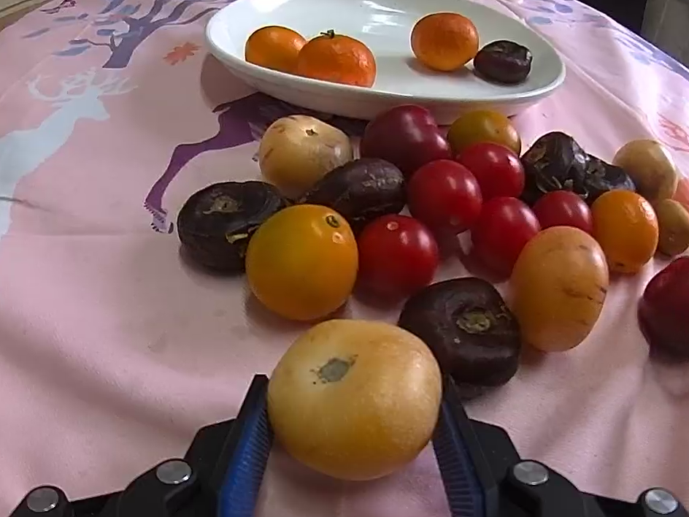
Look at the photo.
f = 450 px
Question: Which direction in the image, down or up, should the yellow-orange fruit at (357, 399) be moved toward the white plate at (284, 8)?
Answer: up

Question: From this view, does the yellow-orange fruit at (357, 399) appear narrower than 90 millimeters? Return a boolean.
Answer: true

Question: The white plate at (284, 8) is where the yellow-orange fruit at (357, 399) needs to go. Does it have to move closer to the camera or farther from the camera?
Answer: farther

